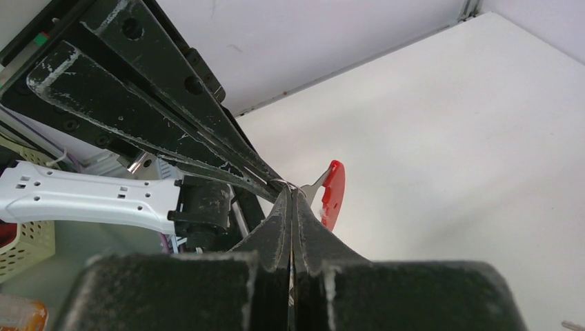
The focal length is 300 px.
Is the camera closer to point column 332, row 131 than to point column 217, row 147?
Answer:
No
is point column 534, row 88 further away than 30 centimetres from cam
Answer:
Yes
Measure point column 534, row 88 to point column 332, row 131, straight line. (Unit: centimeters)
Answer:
40.7 centimetres
